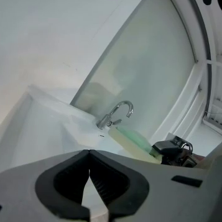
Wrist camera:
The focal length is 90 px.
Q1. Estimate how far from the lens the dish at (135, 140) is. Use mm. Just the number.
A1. 188

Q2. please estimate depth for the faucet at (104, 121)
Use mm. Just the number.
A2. 628

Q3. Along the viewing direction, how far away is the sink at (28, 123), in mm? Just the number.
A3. 242

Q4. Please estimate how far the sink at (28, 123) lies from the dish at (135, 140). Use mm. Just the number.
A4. 330

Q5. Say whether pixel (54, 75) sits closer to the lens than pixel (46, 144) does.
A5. no

